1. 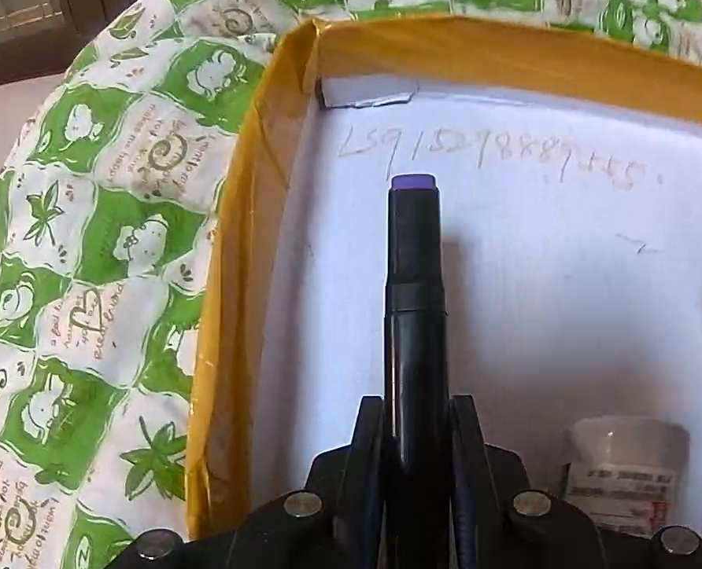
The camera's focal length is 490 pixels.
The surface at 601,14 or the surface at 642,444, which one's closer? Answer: surface at 642,444
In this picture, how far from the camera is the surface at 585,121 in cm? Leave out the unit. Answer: 18.9
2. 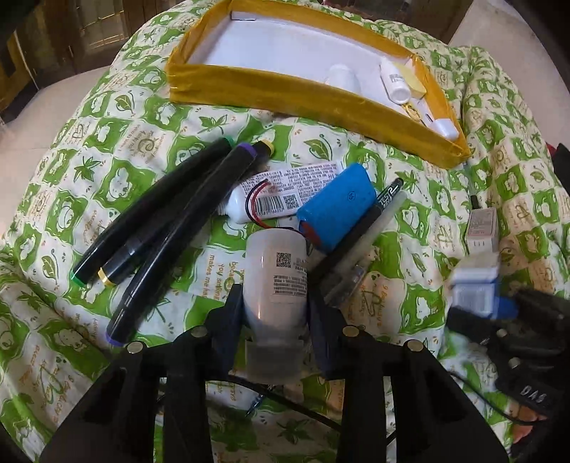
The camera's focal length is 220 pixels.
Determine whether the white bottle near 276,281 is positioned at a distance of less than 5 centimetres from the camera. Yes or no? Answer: no
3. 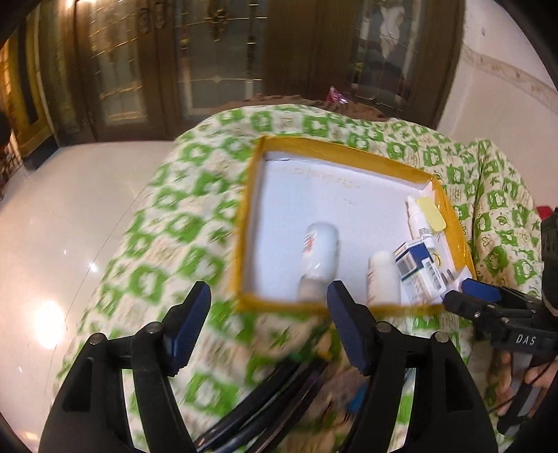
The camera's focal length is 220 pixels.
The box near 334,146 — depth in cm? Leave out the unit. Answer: 29.1
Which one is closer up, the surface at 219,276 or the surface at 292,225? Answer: surface at 219,276
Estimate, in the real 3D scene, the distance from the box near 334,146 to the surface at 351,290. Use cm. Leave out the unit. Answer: 20.4
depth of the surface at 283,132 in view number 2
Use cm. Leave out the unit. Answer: 16.3
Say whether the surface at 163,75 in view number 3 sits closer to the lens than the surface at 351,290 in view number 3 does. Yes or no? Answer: no
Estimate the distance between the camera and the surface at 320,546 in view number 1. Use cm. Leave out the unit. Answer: 6.9
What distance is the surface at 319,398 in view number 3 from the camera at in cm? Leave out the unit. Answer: 14.1
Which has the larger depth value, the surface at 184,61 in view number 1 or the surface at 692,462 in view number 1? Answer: surface at 184,61 in view number 1
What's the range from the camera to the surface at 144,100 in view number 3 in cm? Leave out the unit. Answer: 105.8
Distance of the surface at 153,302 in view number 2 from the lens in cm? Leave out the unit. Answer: 10.9
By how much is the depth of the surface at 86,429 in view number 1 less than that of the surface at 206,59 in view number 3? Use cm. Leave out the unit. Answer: 72.8
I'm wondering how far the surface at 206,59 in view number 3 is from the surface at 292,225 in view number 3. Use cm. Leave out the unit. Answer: 115.5
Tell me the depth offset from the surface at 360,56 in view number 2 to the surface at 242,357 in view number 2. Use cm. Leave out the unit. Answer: -11.5
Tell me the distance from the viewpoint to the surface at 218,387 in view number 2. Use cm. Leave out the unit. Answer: 10.1
